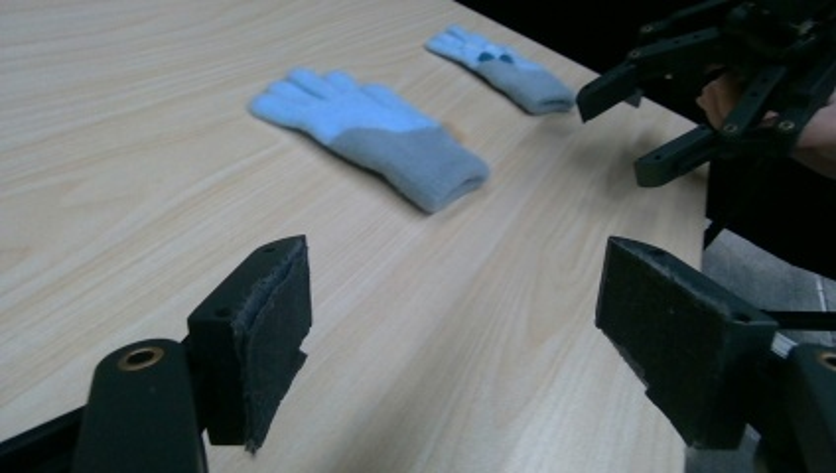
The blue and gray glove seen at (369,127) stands seventeen millimetres high.
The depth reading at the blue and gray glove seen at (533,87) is three hundred twenty-nine millimetres.
